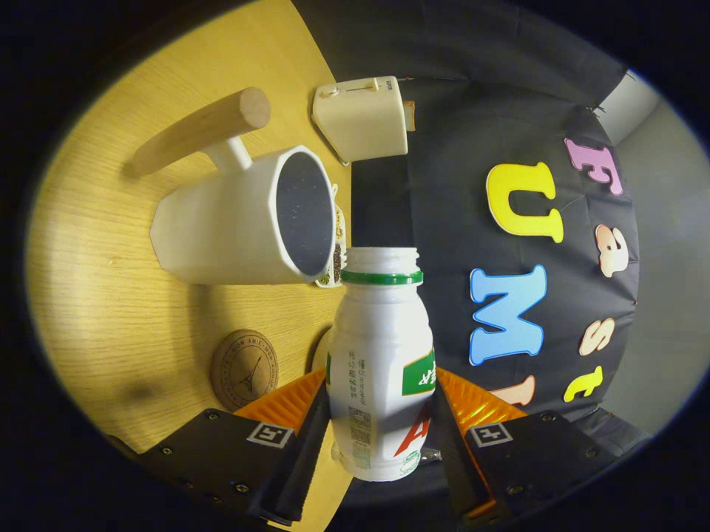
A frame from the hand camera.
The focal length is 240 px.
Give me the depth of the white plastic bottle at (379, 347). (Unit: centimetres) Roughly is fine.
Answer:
9 centimetres
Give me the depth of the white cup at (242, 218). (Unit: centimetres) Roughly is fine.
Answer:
8 centimetres
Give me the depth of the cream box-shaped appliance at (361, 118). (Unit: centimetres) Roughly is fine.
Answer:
34 centimetres
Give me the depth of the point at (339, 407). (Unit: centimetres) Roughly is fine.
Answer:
10 centimetres
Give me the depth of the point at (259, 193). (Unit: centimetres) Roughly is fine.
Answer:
8 centimetres
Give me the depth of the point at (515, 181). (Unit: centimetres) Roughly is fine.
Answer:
63 centimetres
